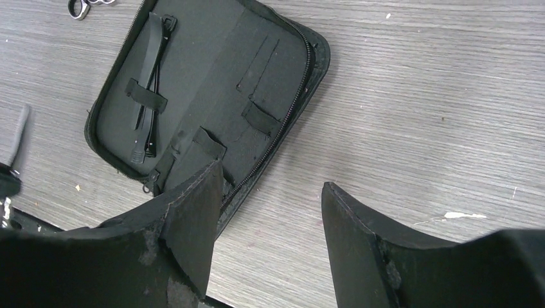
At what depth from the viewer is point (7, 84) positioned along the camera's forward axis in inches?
14.29

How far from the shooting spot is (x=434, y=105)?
0.211 meters

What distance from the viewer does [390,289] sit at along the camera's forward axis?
62 mm

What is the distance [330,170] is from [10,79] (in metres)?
0.426

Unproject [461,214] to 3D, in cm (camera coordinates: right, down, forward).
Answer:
(14.2, 4.5, 20.9)

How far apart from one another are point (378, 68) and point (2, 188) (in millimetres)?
317

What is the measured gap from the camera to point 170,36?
0.903ft

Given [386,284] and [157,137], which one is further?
[157,137]

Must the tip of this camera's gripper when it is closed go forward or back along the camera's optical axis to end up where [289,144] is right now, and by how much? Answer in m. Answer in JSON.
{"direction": "forward", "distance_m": 0.099}

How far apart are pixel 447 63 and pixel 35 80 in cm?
45.5

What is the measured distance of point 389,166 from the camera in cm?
22.3

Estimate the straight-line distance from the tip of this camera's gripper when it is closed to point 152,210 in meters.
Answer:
0.065

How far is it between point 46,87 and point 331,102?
350 millimetres

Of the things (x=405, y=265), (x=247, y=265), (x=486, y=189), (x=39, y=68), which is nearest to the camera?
(x=405, y=265)

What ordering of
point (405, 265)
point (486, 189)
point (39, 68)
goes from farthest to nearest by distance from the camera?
point (39, 68), point (486, 189), point (405, 265)

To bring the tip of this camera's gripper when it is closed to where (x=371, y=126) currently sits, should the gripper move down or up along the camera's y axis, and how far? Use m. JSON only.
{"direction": "up", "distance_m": 0.040}

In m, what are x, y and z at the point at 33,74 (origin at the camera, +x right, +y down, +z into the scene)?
(-0.304, -0.102, 0.347)

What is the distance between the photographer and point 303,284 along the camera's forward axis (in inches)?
9.92

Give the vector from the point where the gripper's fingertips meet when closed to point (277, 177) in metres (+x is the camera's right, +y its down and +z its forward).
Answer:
(0.006, 0.004, 0.104)

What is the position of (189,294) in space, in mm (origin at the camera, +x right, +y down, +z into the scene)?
(-30, 50, 98)

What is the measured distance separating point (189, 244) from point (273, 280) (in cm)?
18.7

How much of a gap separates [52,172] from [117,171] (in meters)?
0.107

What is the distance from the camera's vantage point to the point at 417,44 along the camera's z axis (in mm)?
212

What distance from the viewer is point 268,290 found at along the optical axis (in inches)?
10.37

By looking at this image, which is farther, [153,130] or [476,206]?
[153,130]

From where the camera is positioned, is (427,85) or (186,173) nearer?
(427,85)

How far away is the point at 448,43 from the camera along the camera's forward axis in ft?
0.673
